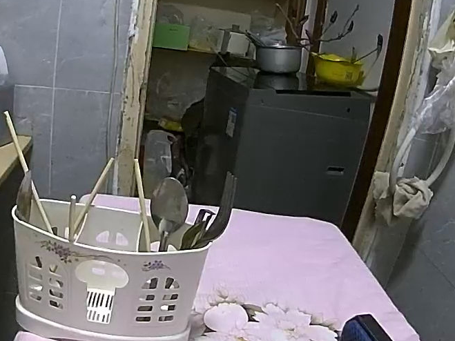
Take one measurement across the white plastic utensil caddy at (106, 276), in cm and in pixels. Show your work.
True size: about 17.3 cm
Edges: (16, 262), (196, 290)
Size in the image = sqrt((196 - 16)^2 + (290 - 262)^2) = 182 px
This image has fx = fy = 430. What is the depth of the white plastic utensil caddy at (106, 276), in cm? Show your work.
Depth = focal length * true size / size in the image = 430 * 17.3 / 182 = 40.9 cm
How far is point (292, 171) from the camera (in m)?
1.436
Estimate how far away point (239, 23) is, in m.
2.124
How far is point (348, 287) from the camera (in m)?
0.569
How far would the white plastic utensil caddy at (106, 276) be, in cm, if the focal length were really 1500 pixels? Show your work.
Depth = focal length * true size / size in the image = 1500 * 17.3 / 182 = 142.6 cm
